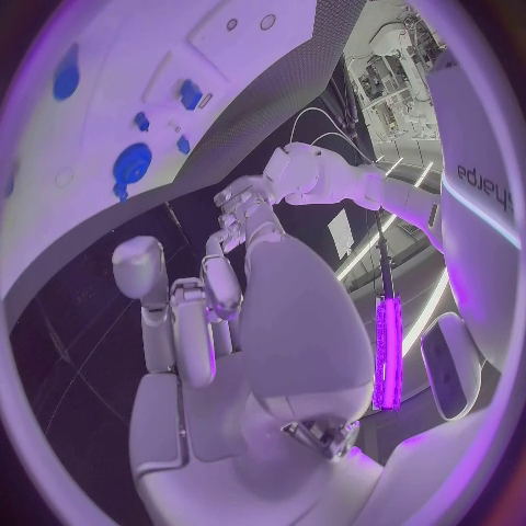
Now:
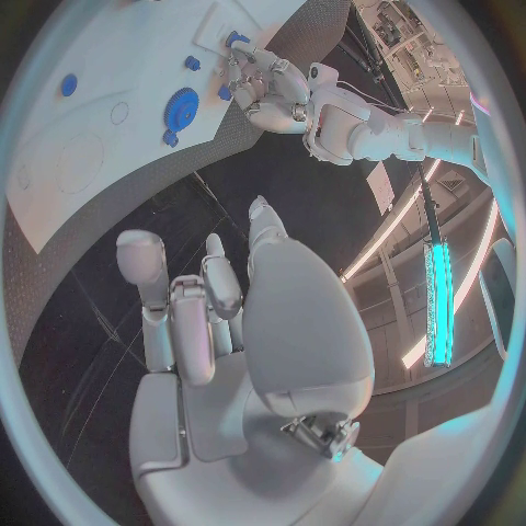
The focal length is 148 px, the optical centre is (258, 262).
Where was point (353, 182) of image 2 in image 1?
[314, 228]
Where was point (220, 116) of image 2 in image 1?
[180, 162]
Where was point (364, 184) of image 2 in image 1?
[325, 230]
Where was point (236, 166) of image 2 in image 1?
[201, 195]
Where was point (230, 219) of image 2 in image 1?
[190, 248]
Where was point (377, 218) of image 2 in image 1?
[336, 261]
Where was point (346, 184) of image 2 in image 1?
[308, 229]
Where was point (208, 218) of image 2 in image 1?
[167, 245]
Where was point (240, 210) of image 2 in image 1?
[201, 241]
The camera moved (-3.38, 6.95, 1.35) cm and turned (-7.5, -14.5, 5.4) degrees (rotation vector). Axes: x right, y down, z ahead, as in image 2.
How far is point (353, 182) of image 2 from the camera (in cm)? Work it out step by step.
In image 1: (314, 228)
Lens distortion: too large to triangulate
Estimated depth ≈ 89.6 cm
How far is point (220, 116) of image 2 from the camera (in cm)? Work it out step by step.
In image 1: (180, 162)
Lens distortion: too large to triangulate
Estimated depth ≈ 27.2 cm
